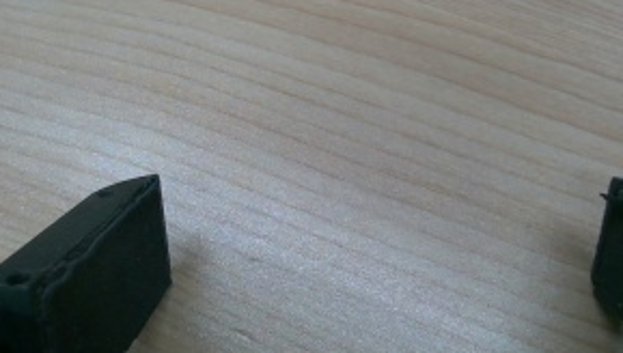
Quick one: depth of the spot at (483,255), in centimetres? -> 10.1 cm
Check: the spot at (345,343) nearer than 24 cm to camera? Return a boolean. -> True
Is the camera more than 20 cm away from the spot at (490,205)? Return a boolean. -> False
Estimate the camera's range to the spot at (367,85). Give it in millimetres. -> 120 mm
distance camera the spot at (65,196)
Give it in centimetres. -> 11.3 cm
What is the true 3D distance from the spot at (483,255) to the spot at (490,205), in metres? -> 0.012 m
